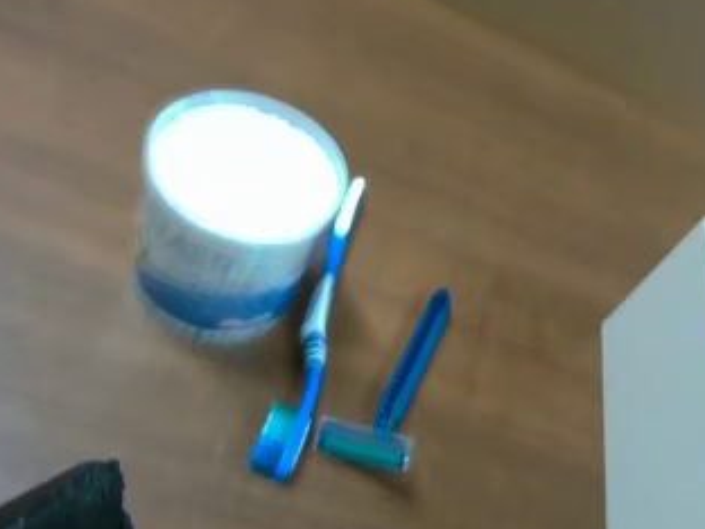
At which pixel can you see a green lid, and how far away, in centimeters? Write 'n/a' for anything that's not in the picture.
n/a

60 cm — is the jar closer than that to the camera? Write 'n/a' for anything that's not in the picture.
Yep

